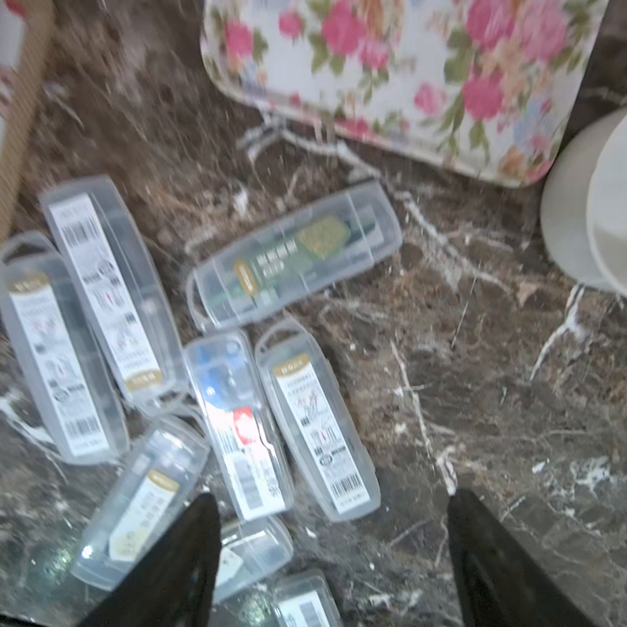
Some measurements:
(1) Work out how much the end effector should move sideways and vertically to point at the green-labelled case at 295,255. (Unit: millimeters)
Solution: left: 25, then up: 21
(2) How far away does the green-labelled case sit from the point where this was shot in millimeters? Leave out the unit.
Solution: 214
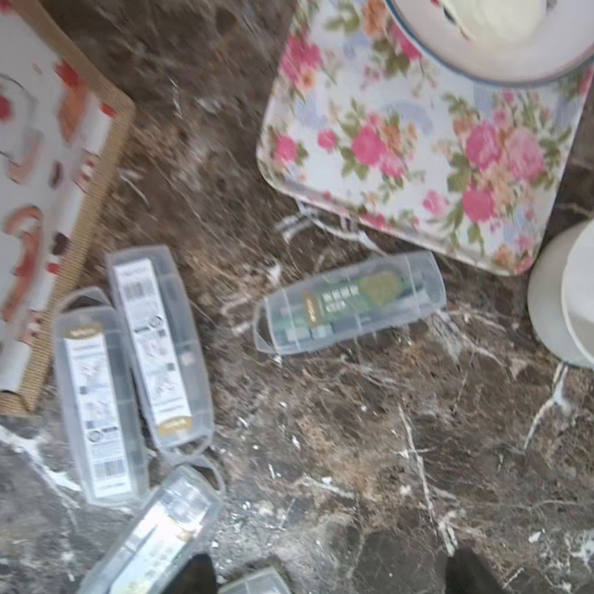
(3) How far away does the green-labelled compass set case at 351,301 sit from the point where this was shot in millimeters? Leave out the unit.
Solution: 279
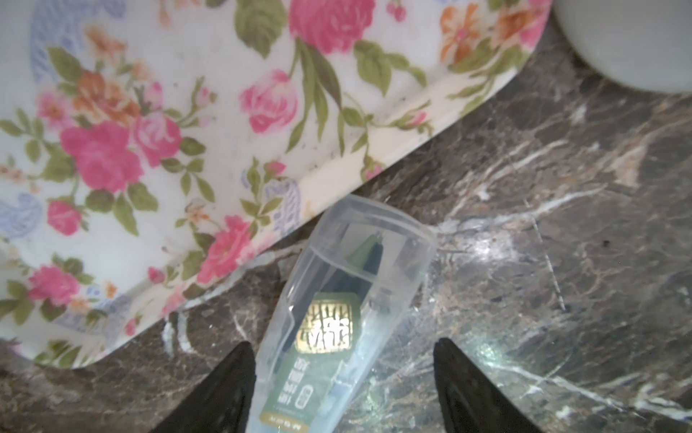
(4) How far away does the floral tray at 188,112 sit from the point where this was shot in millimeters? Leave out the unit.
Solution: 82
